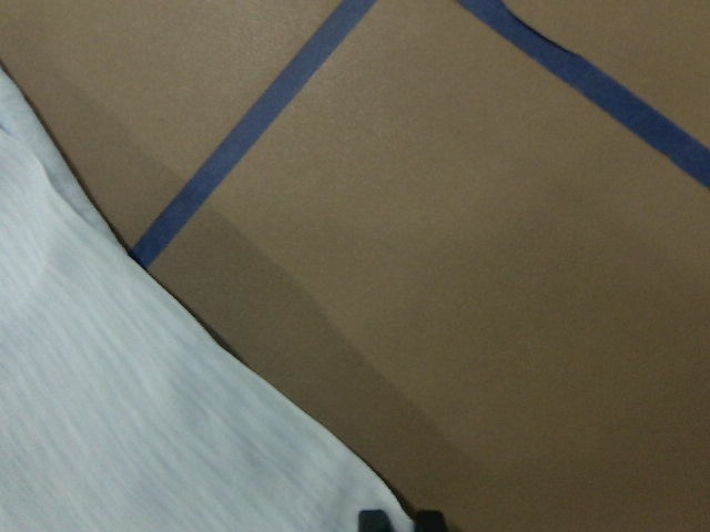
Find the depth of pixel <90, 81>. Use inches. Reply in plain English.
In camera coordinates, pixel <90, 81> has a depth of 7.9in.

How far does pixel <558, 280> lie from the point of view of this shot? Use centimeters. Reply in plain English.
Pixel <558, 280> lies at roughly 16.2cm from the camera.

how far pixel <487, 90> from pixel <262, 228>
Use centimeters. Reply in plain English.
Going straight from pixel <487, 90> to pixel <262, 228> covers 9.0cm.

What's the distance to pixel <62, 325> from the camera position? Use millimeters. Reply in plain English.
From the lens, pixel <62, 325> is about 181mm away.

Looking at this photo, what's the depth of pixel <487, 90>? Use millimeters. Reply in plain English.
The depth of pixel <487, 90> is 172mm.

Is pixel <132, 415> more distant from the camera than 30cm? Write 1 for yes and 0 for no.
0

